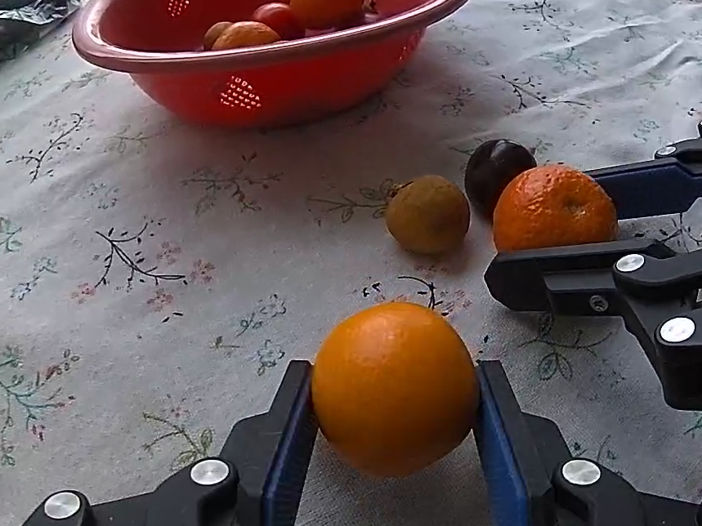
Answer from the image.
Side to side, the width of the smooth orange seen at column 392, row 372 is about 0.036 meters.
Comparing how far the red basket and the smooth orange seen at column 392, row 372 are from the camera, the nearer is the smooth orange.
